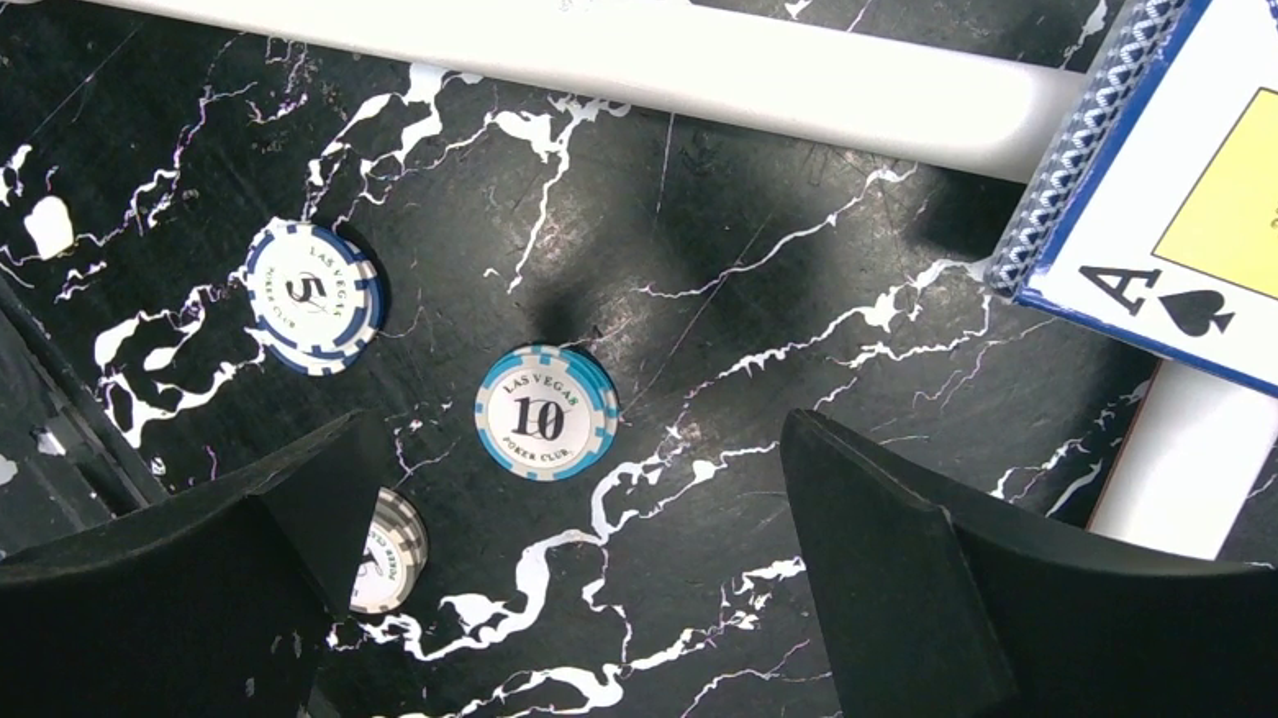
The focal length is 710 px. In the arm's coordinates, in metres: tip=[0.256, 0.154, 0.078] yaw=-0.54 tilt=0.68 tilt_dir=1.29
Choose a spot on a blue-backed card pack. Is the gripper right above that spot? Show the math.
Blue-backed card pack: at (1142, 246)
Going straight down, the gripper lands at: (625, 347)
Offset right in the image ≈ 0.104 m
Offset up in the image ≈ 0.038 m
Image right, in the arm's axes = (cos(yaw), sin(yaw)) = (cos(-0.54), sin(-0.54)) = (0.858, -0.514)
Image up, in the arm's axes = (-sin(yaw), cos(yaw)) = (0.514, 0.858)
Move = offset right × image right + offset up × image up = 0.104 × (0.858, -0.514) + 0.038 × (0.514, 0.858) = (0.109, -0.021) m
Goal = tip + move = (0.256, 0.154) + (0.109, -0.021) = (0.365, 0.133) m
Distance to move = √(0.109² + (-0.021)²) = 0.111 m
Lined up (within 0.02 m)? 0.111 ≥ 0.02, so no
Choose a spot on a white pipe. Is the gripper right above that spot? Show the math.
White pipe: at (954, 110)
Going straight down, the gripper lands at: (625, 347)
Offset right in the image ≈ 0.075 m
Offset up in the image ≈ 0.065 m
Image right, in the arm's axes = (cos(yaw), sin(yaw)) = (cos(-0.54), sin(-0.54)) = (0.858, -0.514)
Image up, in the arm's axes = (-sin(yaw), cos(yaw)) = (0.514, 0.858)
Move = offset right × image right + offset up × image up = 0.075 × (0.858, -0.514) + 0.065 × (0.514, 0.858) = (0.098, 0.017) m
Goal = tip + move = (0.256, 0.154) + (0.098, 0.017) = (0.354, 0.171) m
Distance to move = √(0.098² + 0.017²) = 0.099 m
Lined up (within 0.02 m)? 0.099 ≥ 0.02, so no
